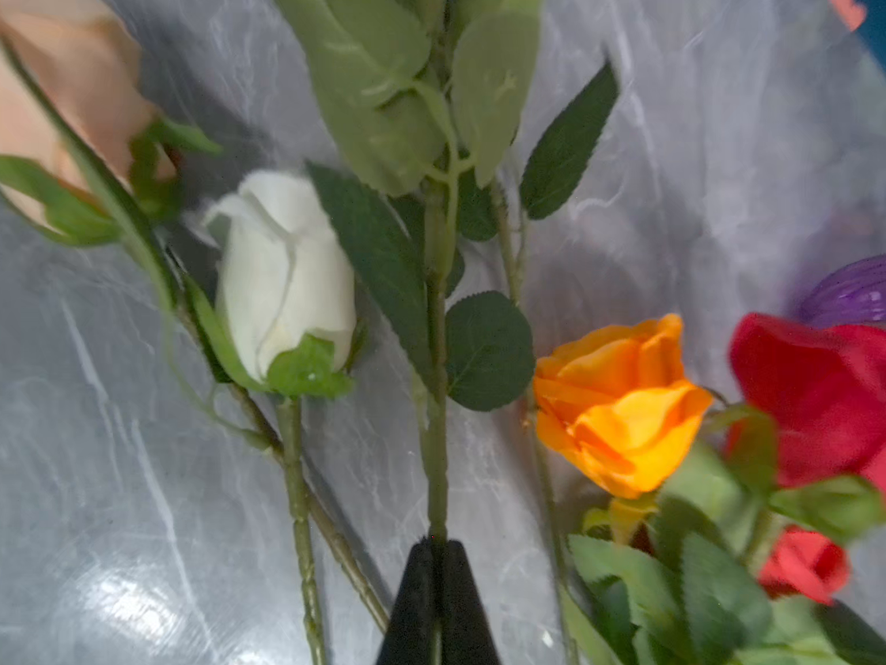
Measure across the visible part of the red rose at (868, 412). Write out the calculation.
Actual span ~ 3.7 cm
Endpoints: (858, 474), (883, 331)
Span in the image = sqrt((883 - 858)**2 + (474 - 331)**2) = 145 px
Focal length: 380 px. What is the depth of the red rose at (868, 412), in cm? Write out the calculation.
Distance from the camera = focal length * actual span / span in the image = 380 * 3.7 / 145 = 9.7 cm
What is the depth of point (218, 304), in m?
0.104
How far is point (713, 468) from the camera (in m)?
0.129
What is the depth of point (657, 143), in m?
0.199
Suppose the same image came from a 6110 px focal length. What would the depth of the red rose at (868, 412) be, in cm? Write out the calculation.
Distance from the camera = focal length * actual span / span in the image = 6110 * 3.7 / 145 = 155.9 cm
